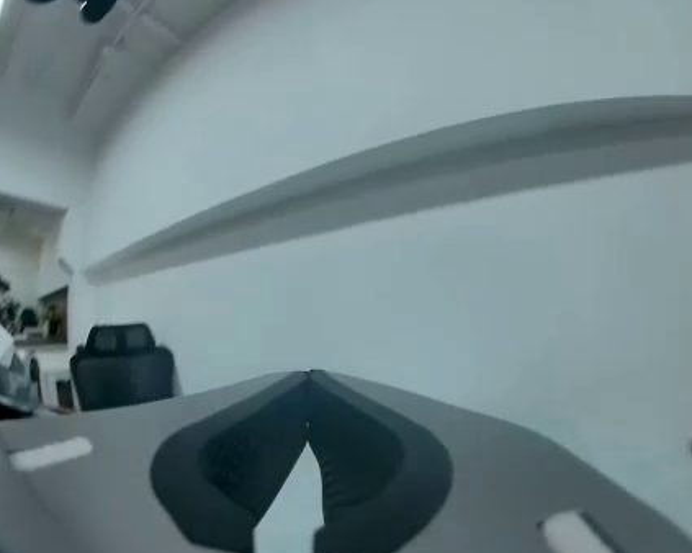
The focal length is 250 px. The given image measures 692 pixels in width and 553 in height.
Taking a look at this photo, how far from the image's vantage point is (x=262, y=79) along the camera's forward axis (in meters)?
0.839

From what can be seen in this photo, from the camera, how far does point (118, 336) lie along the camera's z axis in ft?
3.308

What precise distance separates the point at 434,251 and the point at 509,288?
0.808 ft

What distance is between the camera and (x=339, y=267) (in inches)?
33.47

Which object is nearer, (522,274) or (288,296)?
(522,274)

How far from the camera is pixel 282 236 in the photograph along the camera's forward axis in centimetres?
94.2

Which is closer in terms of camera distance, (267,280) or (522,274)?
(522,274)

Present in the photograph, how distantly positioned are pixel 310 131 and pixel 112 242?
166.4cm

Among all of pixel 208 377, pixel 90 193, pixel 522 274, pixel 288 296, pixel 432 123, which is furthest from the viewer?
pixel 90 193

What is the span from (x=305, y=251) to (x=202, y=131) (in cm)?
82.2

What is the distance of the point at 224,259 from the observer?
3.442ft

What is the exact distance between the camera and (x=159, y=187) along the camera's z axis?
1.074m

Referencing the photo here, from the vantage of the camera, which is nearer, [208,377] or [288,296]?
[288,296]

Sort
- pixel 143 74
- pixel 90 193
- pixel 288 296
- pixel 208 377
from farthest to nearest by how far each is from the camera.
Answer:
1. pixel 90 193
2. pixel 143 74
3. pixel 208 377
4. pixel 288 296

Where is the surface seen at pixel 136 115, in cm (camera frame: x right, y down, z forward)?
(-174.1, -135.5, 139.0)

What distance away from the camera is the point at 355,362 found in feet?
2.638

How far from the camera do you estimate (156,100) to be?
1.256m

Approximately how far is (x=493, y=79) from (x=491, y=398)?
905mm

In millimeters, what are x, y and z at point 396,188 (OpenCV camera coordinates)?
(174, -290, 796)

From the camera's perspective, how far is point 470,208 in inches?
28.06

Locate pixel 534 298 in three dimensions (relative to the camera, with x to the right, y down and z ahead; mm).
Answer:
(540, 70, 637)

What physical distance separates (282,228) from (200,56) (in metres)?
1.423

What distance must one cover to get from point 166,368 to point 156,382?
0.088 meters
